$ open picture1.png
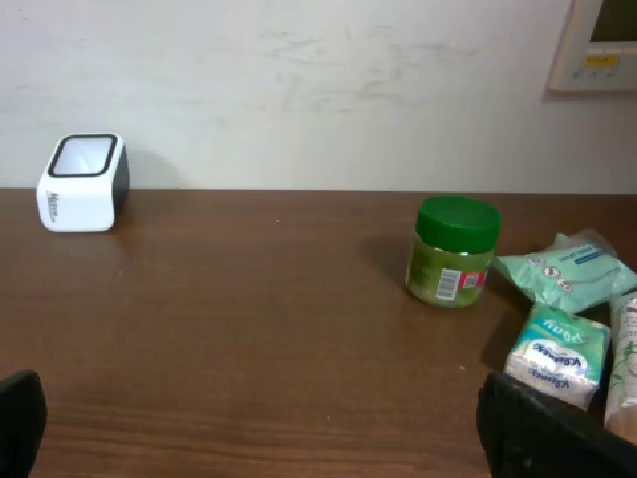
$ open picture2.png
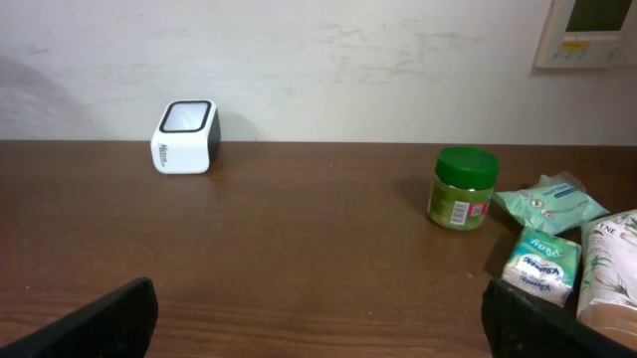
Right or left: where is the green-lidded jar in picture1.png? Right.
